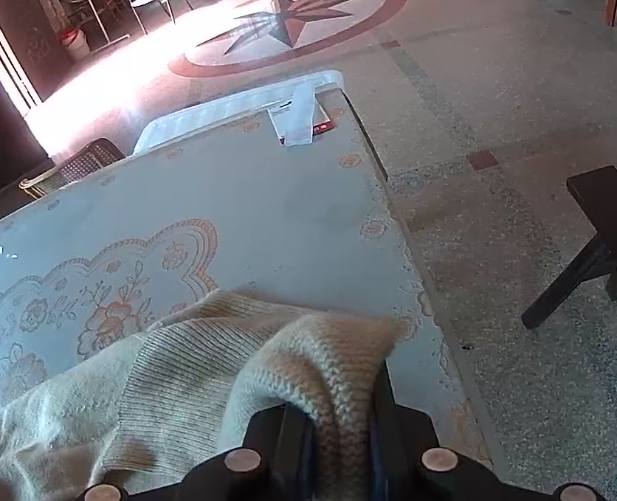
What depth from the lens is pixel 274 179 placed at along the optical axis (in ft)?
1.83

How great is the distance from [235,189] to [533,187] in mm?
1347

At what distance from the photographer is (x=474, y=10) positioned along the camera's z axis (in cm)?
270.9

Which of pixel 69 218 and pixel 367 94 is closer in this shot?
pixel 69 218

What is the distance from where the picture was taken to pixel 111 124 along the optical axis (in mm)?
2937

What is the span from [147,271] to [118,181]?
237mm

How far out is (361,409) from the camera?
0.10 m

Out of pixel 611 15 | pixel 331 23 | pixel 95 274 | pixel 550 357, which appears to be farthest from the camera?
pixel 331 23

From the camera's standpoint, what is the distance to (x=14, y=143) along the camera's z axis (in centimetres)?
276.1

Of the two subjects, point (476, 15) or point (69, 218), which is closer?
point (69, 218)

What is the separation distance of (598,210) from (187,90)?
109.03 inches

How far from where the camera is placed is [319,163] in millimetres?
555

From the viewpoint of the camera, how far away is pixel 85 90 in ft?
12.33

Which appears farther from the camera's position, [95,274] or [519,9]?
[519,9]

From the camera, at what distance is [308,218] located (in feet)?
1.63

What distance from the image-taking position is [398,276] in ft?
1.36

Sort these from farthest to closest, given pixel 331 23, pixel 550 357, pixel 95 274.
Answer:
pixel 331 23 > pixel 550 357 > pixel 95 274

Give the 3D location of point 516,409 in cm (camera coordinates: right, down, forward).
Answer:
(54.2, 42.1, 105.2)

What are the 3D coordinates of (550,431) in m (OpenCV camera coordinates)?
(0.618, 0.468, 0.983)

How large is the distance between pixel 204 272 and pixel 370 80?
6.965ft

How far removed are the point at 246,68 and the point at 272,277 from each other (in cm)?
277.2

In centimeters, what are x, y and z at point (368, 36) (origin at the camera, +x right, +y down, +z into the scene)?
(38.3, -142.0, 275.9)

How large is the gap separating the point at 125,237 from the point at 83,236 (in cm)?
9.1
